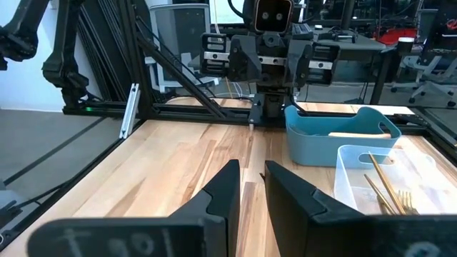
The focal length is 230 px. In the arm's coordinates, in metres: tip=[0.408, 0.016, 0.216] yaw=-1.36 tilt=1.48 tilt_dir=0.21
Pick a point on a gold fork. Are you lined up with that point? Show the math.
Gold fork: pixel (405, 195)
Spot straight below the gripper: below the image
Gap right in the image ≈ 0.278 m
Gap up in the image ≈ 0.208 m
Image right, in the arm's axes = (cos(yaw), sin(yaw)) = (cos(-1.36), sin(-1.36)) = (0.209, -0.978)
Image up, in the arm's axes = (-sin(yaw), cos(yaw)) = (0.978, 0.209)
Move = gap right × image right + gap up × image up = 0.278 × (0.209, -0.978) + 0.208 × (0.978, 0.209) = (0.262, -0.228) m
New position = tip + move = (0.408, 0.016) + (0.262, -0.228) = (0.670, -0.212) m
Distance to move = √(0.262² + (-0.228)²) = 0.347 m
Lined up (within 0.02 m)? 0.347 ≥ 0.02, so no
